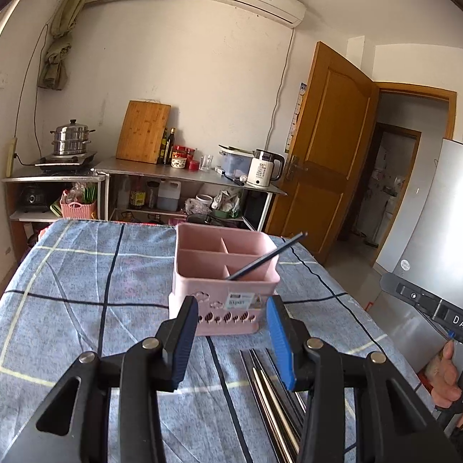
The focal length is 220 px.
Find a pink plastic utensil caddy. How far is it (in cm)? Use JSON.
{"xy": [209, 253], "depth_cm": 30.2}
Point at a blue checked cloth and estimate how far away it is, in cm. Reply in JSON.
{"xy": [73, 282], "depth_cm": 31.7}
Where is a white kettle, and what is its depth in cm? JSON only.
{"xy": [261, 176], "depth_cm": 129.5}
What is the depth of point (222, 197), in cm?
159.8
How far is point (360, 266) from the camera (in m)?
2.511
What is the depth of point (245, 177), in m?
1.384
